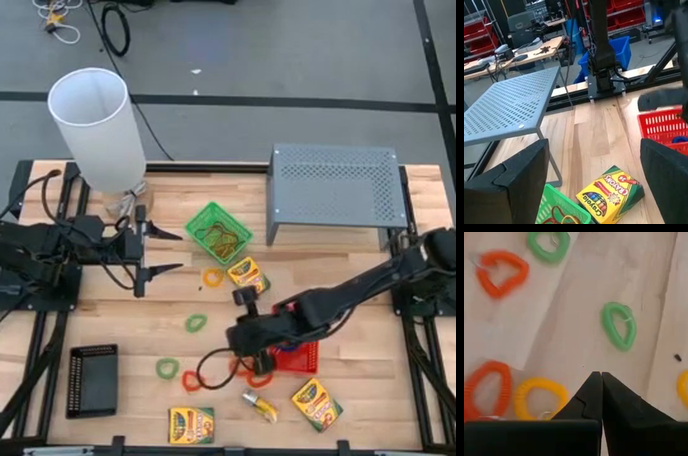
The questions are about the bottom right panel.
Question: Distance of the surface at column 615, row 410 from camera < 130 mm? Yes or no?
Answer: Yes.

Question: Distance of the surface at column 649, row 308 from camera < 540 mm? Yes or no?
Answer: Yes.

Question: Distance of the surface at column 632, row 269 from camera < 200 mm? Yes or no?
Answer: No.

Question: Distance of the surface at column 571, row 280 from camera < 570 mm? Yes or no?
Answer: Yes.

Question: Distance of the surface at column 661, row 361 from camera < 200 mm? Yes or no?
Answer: No.

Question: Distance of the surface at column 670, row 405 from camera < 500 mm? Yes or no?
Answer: Yes.

